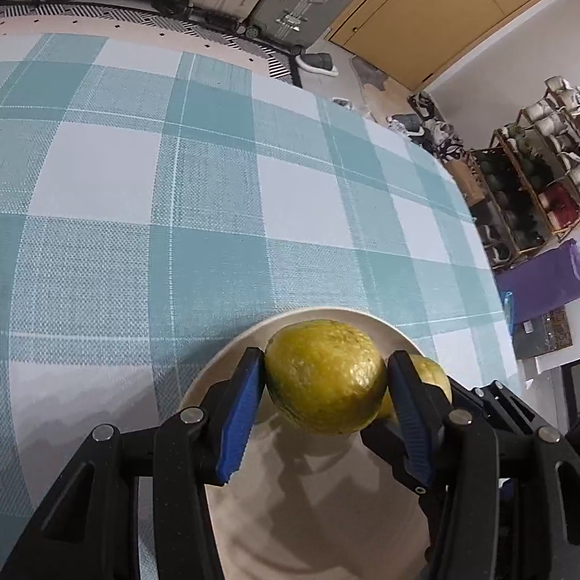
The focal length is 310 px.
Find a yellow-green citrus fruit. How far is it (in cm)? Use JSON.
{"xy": [324, 376], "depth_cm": 10.5}
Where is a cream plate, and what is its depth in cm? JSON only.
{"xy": [314, 540], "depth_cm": 14.9}
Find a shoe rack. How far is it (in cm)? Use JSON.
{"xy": [558, 176], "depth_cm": 131.3}
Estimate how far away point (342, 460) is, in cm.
18.6
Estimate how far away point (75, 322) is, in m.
0.118
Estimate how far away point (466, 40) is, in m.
1.877
